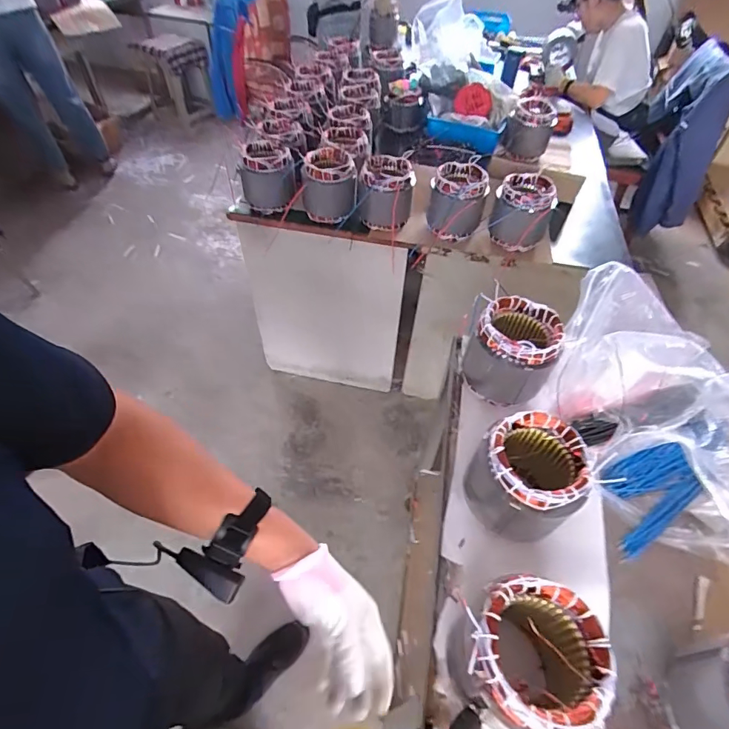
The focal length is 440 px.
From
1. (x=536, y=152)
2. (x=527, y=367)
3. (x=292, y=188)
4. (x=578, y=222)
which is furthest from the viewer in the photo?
(x=536, y=152)

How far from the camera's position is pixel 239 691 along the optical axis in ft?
3.376

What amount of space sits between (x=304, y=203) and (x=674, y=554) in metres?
1.228

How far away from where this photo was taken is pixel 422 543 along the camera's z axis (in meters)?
1.305

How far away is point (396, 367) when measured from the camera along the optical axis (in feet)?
6.348

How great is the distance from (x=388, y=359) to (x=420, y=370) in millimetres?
137

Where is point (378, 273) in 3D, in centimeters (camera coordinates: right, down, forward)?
(4.9, -30.5, 148.0)

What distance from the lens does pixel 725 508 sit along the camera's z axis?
62.6 centimetres

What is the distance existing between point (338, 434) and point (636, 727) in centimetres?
132.6

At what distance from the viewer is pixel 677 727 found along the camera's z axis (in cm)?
55.8

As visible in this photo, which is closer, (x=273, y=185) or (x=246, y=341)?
(x=273, y=185)

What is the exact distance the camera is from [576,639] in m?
0.502

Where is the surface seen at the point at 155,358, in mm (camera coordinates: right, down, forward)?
(-1095, -33, 2301)

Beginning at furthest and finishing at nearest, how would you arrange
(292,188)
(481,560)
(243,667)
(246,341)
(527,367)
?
(246,341) > (292,188) > (243,667) > (527,367) > (481,560)

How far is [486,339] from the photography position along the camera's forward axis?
2.565 ft

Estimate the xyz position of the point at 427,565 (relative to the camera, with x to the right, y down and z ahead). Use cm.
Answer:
(17.9, 57.6, 125.8)

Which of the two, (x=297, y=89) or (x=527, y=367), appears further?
(x=297, y=89)

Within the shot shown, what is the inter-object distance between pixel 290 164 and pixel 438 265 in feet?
1.751

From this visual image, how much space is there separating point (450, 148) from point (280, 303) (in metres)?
0.888

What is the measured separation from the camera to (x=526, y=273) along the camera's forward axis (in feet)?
4.331

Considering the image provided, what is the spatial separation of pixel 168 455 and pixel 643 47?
279.9 cm

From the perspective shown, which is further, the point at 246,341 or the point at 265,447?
the point at 246,341

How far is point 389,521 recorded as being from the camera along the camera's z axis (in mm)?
1555
